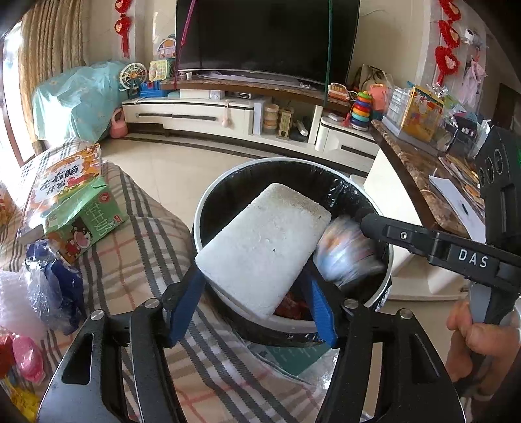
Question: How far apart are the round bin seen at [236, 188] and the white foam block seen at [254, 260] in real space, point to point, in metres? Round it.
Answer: Just about 0.15 metres.

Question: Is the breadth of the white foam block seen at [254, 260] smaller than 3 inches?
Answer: yep

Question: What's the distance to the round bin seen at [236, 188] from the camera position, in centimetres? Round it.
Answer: 23 centimetres or so.

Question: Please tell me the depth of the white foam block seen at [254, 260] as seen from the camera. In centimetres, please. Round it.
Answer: Around 10 centimetres.

